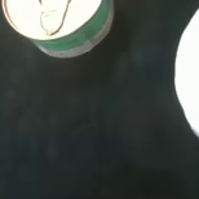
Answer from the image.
**Camera-to-spot at pixel x=124, y=193 range? Use mm. Leave out the unit.**
242

**Camera-to-spot at pixel x=158, y=142 range? Use mm. Leave out the unit.**
246

**Camera-to-spot at pixel x=20, y=73 range? Use mm. Leave out the unit.**
284

**Camera-to-spot at pixel x=58, y=16 range? Use mm. Leave out the unit.**
252

**Camera-to-spot at pixel x=136, y=109 range? Use mm. Leave out the unit.**
256

**Camera-to-spot at pixel x=76, y=182 range? Use mm. Leave out the unit.**
251

